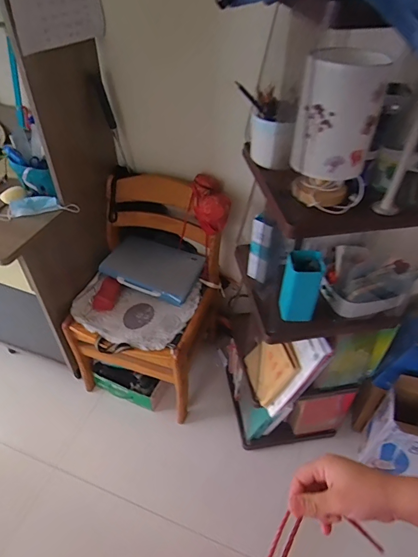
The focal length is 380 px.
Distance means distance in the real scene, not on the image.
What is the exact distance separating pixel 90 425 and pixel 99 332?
476mm

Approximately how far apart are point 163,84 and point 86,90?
22.9 centimetres

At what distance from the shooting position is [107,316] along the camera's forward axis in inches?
51.71

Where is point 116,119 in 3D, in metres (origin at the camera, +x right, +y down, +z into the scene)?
(-0.310, -0.533, 1.274)

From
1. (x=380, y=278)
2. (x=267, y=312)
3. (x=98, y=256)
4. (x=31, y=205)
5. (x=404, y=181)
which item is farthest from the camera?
(x=98, y=256)

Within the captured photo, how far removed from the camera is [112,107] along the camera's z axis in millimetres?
1258

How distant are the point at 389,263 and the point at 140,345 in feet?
2.520

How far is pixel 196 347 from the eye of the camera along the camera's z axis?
5.692 ft

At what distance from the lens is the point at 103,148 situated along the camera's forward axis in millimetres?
1237

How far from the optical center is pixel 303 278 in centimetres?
85.5

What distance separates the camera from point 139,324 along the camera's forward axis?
1.305 metres

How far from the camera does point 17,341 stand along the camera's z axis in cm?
155.0

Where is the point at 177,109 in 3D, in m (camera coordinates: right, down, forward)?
(-0.093, -0.502, 1.126)

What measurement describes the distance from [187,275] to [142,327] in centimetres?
34.8

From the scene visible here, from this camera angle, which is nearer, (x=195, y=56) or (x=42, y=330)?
(x=195, y=56)

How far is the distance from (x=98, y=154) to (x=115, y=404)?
966mm

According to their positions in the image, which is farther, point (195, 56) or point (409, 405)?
point (409, 405)

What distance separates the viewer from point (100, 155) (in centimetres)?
123.7

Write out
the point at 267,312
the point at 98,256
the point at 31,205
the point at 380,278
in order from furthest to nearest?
the point at 98,256 > the point at 31,205 > the point at 267,312 > the point at 380,278

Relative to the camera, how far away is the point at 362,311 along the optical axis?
928 mm

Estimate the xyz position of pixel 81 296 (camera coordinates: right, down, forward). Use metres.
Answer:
(-0.452, 0.062, 1.352)

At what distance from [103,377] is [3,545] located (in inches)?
23.02

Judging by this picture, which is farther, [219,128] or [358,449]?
[358,449]
